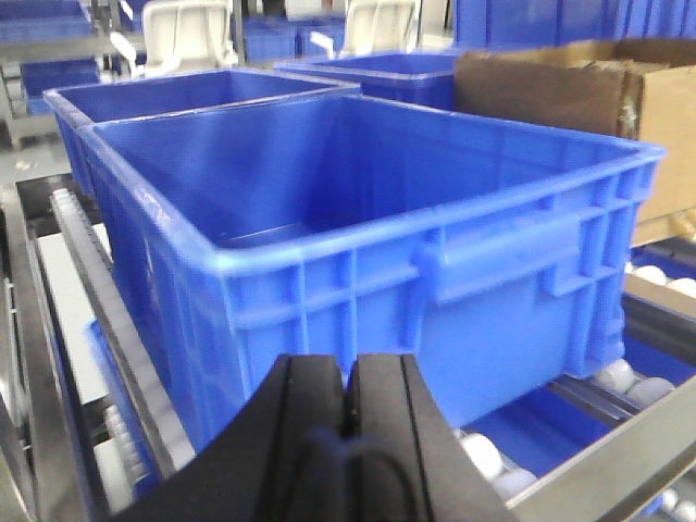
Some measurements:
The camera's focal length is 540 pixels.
The depth offset of the brown cardboard box at pixel [587, 91] relative to the surface at [389, 227] is 31.0 cm.
The surface at [438, 253] is at a depth of 26.5 cm.
From the camera's viewpoint, the closer of the surface at [436, 293] and the surface at [170, 505] is the surface at [170, 505].
The distance from the camera to the surface at [534, 208] is 30.5 cm.
